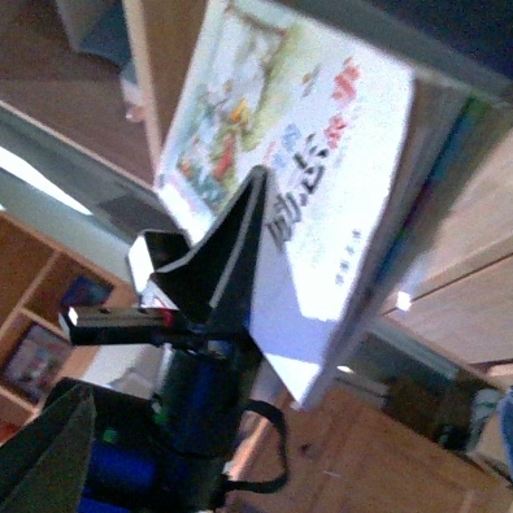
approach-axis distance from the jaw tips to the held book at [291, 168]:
6.9 in.
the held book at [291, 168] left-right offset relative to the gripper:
0.5 in right.
